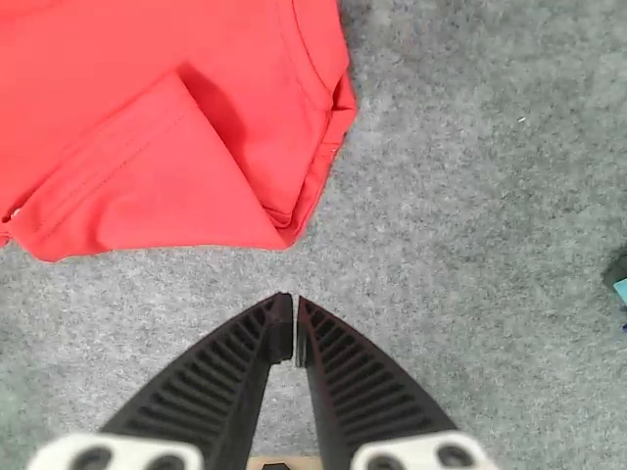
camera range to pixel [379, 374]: 0.097 m.
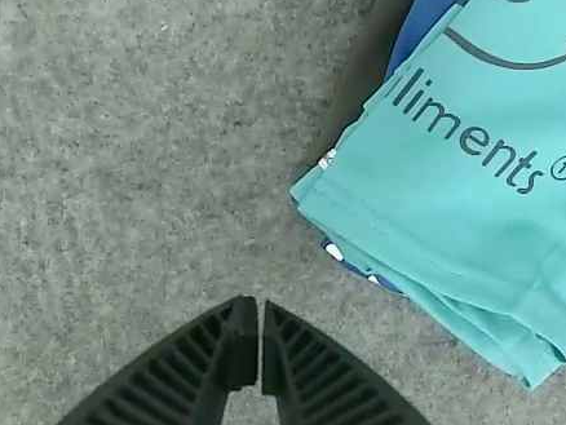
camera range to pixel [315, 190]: 0.252 m.
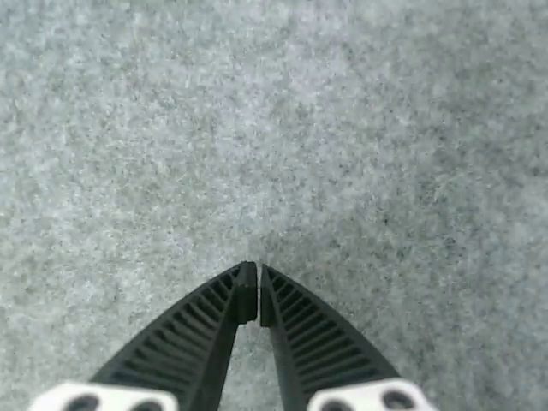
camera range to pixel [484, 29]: 0.144 m.
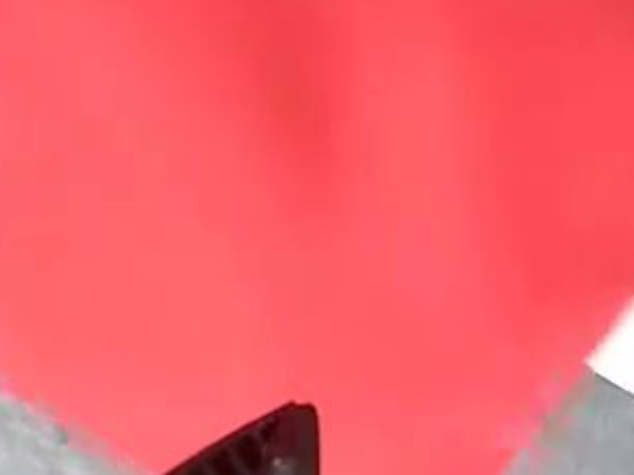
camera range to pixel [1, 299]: 0.187 m.
